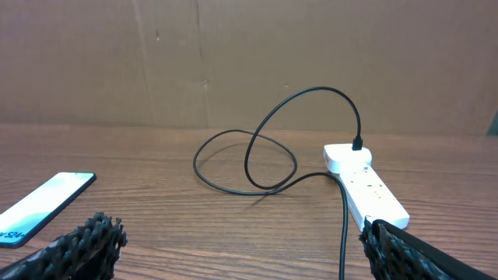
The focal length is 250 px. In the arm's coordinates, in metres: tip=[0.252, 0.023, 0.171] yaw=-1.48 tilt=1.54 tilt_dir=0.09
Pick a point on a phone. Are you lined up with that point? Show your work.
Phone: pixel (26, 217)
Where the gripper would land, going straight down: below the image
Gap right in the image ≈ -0.315 m
Gap up in the image ≈ 0.195 m
Image right, in the arm's axes = (cos(yaw), sin(yaw)) = (cos(-1.48), sin(-1.48)) = (0.091, -0.996)
Image up, in the arm's axes = (-sin(yaw), cos(yaw)) = (0.996, 0.091)
Move = gap right × image right + gap up × image up = -0.315 × (0.091, -0.996) + 0.195 × (0.996, 0.091) = (0.166, 0.331) m
New position = tip + move = (0.252, 0.023) + (0.166, 0.331) = (0.418, 0.354) m
Distance to move = √(0.166² + 0.331²) = 0.370 m
Lined up (within 0.02 m)? 0.370 ≥ 0.02, so no
